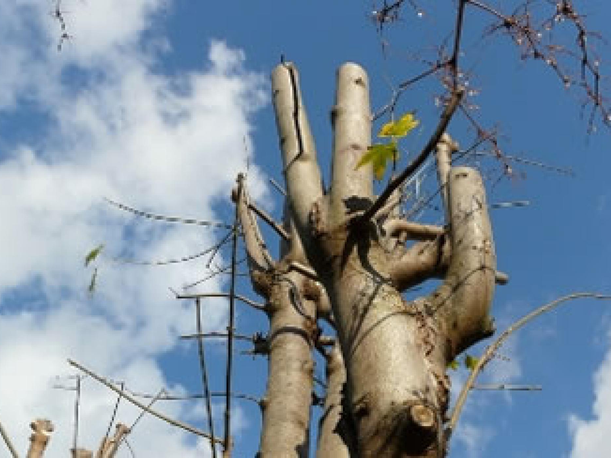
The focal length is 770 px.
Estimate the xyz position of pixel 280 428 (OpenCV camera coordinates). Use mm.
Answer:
(-83, 654, 2527)

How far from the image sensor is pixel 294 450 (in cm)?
248

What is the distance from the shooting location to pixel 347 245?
1572 mm

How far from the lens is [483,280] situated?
1654 millimetres

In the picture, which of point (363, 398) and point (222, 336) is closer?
point (363, 398)

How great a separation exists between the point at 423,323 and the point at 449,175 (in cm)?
48

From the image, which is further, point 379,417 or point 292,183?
point 292,183

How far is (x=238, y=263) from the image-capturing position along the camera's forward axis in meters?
3.25

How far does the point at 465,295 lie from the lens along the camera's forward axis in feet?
5.37

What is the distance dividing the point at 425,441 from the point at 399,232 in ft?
4.58

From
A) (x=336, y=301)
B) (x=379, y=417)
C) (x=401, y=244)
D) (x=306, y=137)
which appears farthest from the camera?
(x=401, y=244)

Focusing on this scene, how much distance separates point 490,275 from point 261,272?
5.11ft

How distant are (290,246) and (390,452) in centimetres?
185

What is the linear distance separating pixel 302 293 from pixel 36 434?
1.20 m

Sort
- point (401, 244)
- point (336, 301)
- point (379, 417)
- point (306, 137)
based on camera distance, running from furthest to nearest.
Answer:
point (401, 244), point (306, 137), point (336, 301), point (379, 417)

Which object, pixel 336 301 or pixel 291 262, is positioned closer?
pixel 336 301

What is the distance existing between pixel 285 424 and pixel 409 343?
1204mm

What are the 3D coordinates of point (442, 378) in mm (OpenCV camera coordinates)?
(268, 291, 1501)

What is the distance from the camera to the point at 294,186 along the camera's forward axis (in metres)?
1.78

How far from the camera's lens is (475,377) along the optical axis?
1711 mm

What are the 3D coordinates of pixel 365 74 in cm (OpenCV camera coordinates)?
(16, -41, 204)

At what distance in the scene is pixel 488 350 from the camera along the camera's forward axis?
1.83m

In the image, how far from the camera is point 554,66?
1616 millimetres
